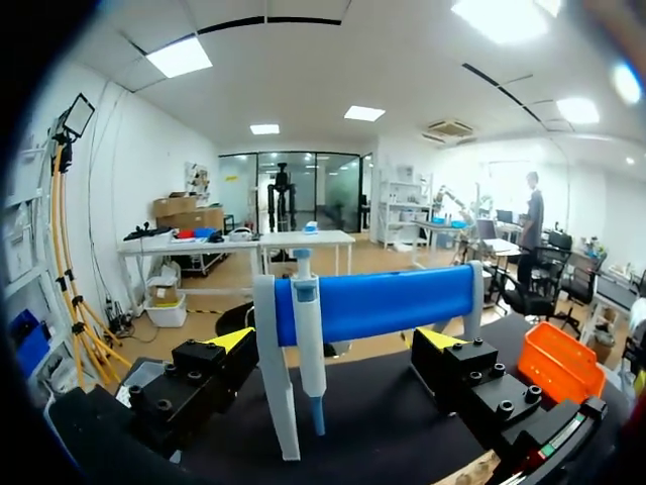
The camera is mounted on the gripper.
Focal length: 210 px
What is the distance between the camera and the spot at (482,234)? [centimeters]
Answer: 176.3 centimeters
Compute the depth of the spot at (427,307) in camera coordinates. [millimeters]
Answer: 237 millimeters
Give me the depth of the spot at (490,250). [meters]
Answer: 1.526 meters
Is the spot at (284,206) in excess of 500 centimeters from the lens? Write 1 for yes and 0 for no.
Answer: 0
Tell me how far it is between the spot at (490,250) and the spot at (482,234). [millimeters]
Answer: 305 millimeters
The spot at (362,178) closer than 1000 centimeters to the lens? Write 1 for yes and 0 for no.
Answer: 1
